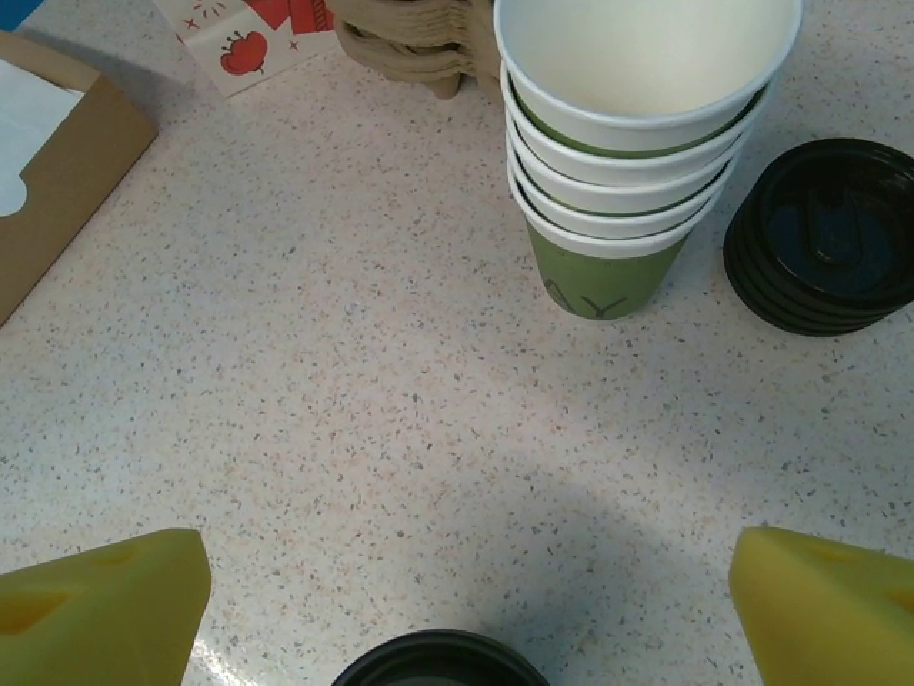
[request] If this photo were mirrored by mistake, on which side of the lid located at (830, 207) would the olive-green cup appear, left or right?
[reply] right
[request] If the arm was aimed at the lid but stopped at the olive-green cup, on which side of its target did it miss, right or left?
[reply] left
